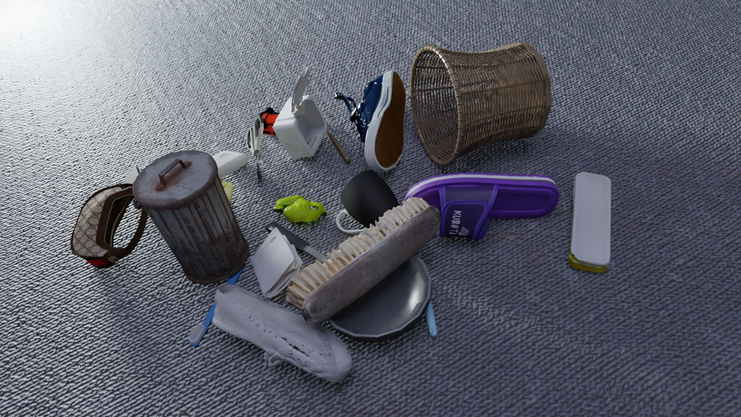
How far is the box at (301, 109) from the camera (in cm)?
107.1
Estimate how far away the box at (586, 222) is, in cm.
91.3
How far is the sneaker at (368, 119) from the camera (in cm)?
111.0
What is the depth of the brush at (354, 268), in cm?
80.9
